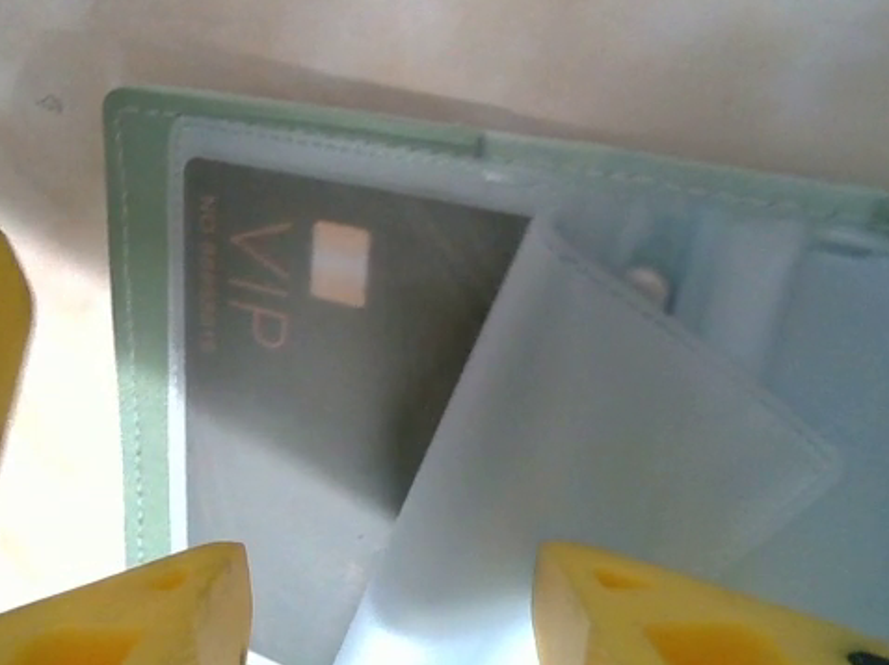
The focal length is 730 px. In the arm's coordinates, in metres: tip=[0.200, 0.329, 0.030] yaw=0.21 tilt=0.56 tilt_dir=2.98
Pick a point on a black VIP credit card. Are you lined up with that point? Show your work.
Black VIP credit card: pixel (339, 298)
Where the gripper would land: (434, 532)
Error right in the picture ≈ -0.020 m
Error up in the picture ≈ 0.031 m
Picture right, in the arm's axes = (cos(yaw), sin(yaw)) = (cos(0.21), sin(0.21)) = (0.978, 0.208)
Picture up, in the arm's axes = (-sin(yaw), cos(yaw)) = (-0.208, 0.978)
Move = error right × picture right + error up × picture up = -0.020 × (0.978, 0.208) + 0.031 × (-0.208, 0.978) = (-0.026, 0.026) m
Goal = tip + move = (0.200, 0.329) + (-0.026, 0.026) = (0.174, 0.355) m
Distance to move = √((-0.026)² + 0.026²) = 0.037 m
Lined up (within 0.02 m)? 0.037 ≥ 0.02, so no
